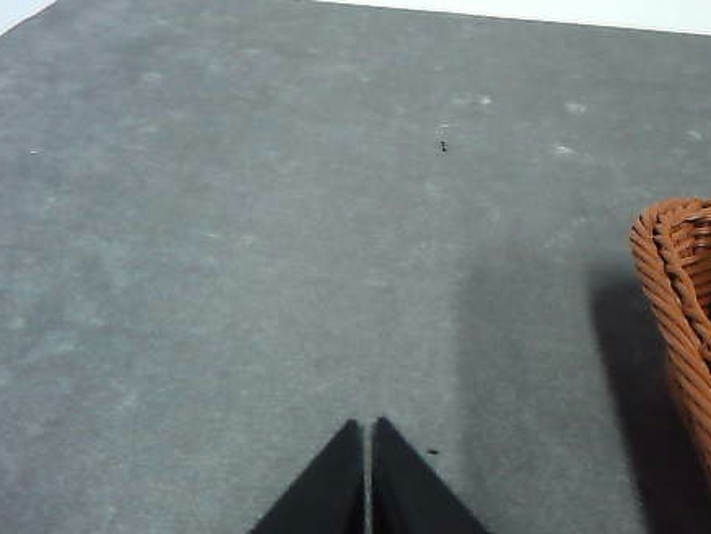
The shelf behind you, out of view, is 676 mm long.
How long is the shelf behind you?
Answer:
676 mm
Please tell me the depth of the surface at (682, 194) as seen from the camera. Tell me briefly.
Answer:
Maybe 440 mm.
What distance separates the surface at (93, 391) from the camera? Tell me briefly.
Answer:
Somewhere near 288 mm.
With the surface at (77, 157) as zero, what's the depth of the surface at (305, 80)? Tell me briefly.
Answer:
Approximately 116 mm.
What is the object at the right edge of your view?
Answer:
It is a brown woven wicker basket, only partly in view.
Find the distance between the grey counter at (243, 243) and the camera. Tell me briefly.
Answer:
Depth: 375 mm.
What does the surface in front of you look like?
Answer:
It is a flat, mottled grey surface with a few pale marks and small dark specks.
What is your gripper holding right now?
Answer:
Nothing
